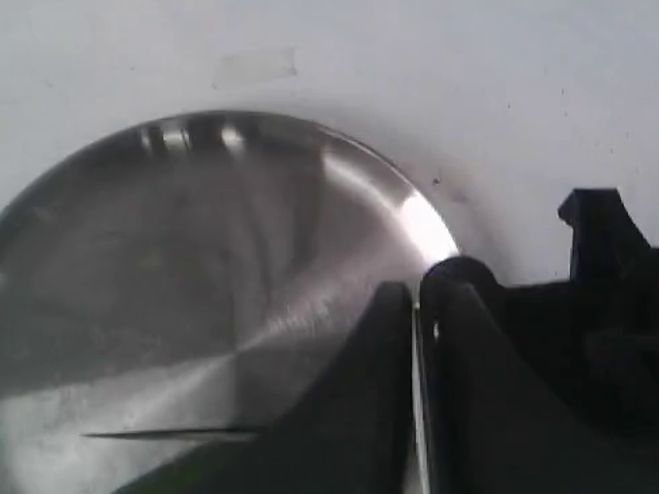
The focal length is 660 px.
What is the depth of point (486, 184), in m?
0.41
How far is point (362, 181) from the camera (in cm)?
38.1
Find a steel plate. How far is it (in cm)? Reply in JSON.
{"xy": [184, 271], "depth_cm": 34.5}
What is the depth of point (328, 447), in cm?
6.9
